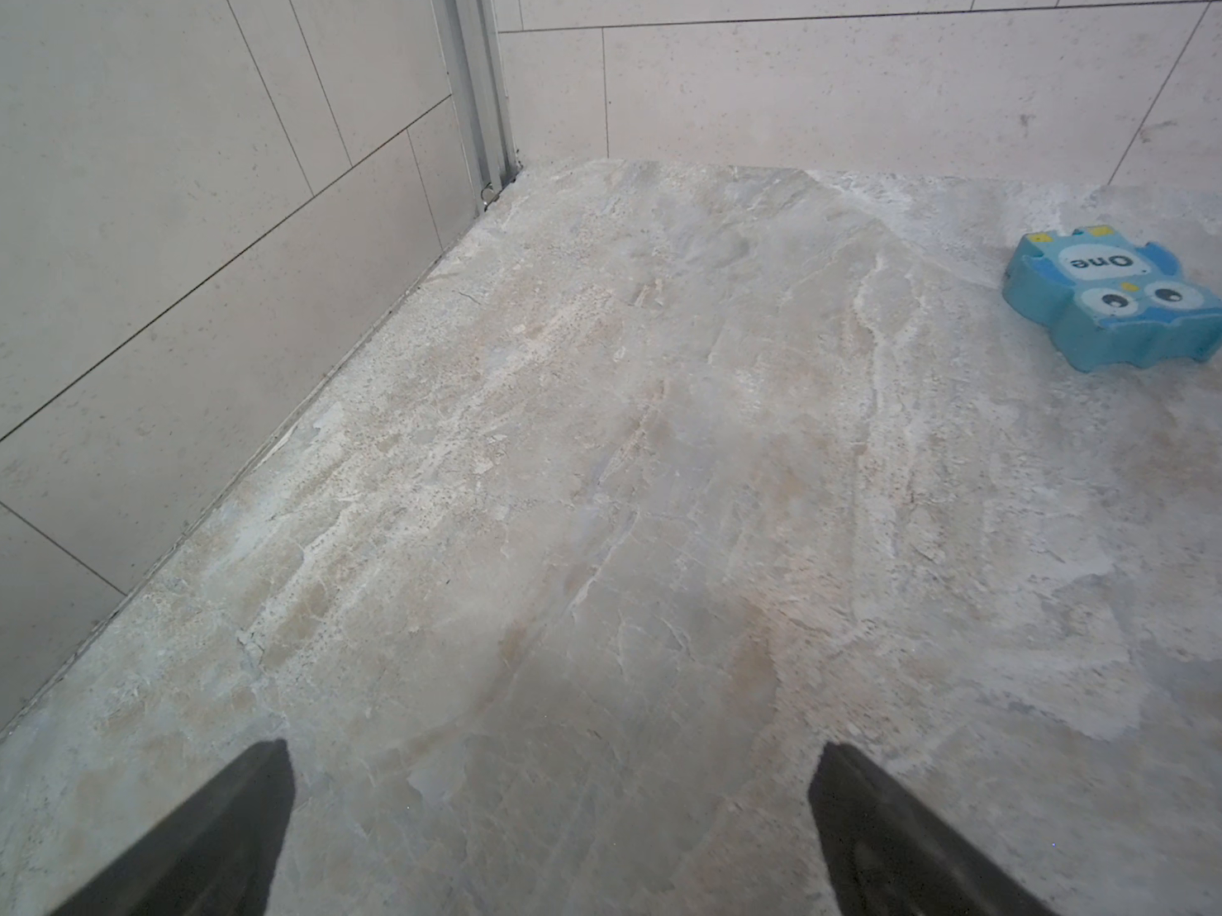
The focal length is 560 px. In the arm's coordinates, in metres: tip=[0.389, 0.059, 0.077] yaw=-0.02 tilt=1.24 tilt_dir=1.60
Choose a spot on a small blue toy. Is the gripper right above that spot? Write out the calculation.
Small blue toy: pixel (1115, 298)
Where the gripper would land: (592, 852)
Offset right in the picture ≈ 0.216 m
Offset up in the picture ≈ 0.159 m
Picture right, in the arm's axes = (cos(yaw), sin(yaw)) = (cos(-0.02), sin(-0.02)) = (1.000, -0.020)
Picture up, in the arm's axes = (-sin(yaw), cos(yaw)) = (0.020, 1.000)
Move = offset right · picture right + offset up · picture up = 0.216 · (1.000, -0.020) + 0.159 · (0.020, 1.000) = (0.219, 0.155) m
Goal = tip + move = (0.389, 0.059) + (0.219, 0.155) = (0.608, 0.214) m
Distance to move = √(0.219² + 0.155²) = 0.268 m
Lined up (within 0.02 m)? 0.268 ≥ 0.02, so no
